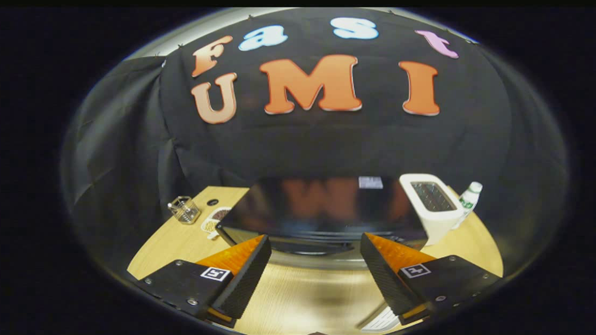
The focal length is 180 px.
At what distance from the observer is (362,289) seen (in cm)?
27.6

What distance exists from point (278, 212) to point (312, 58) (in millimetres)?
516

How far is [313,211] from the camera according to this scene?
33.0 centimetres

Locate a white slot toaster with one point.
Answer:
(434, 206)

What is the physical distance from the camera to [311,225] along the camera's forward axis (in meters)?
0.294

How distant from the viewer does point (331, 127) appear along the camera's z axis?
0.555 m

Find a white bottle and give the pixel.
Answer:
[469,197]

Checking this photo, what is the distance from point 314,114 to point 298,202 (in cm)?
34.0

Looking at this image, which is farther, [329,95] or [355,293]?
[329,95]

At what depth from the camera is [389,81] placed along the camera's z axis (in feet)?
1.394

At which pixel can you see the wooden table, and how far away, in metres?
[299, 300], 0.274 metres

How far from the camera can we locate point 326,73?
1.523ft

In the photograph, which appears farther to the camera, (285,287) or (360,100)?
(360,100)

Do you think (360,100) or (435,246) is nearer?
(435,246)

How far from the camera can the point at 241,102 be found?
0.593 metres

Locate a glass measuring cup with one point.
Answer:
(184,209)

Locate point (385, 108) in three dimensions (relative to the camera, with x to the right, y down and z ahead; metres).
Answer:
(0.267, -0.218, 0.474)

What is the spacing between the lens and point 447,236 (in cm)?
35.3

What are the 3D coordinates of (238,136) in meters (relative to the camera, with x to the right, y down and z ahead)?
(-0.235, -0.143, 0.663)

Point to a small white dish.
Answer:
(212,222)

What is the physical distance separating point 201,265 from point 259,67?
2.076ft

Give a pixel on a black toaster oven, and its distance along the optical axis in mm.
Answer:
(321, 209), 336 mm

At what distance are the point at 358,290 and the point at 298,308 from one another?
5.54 inches
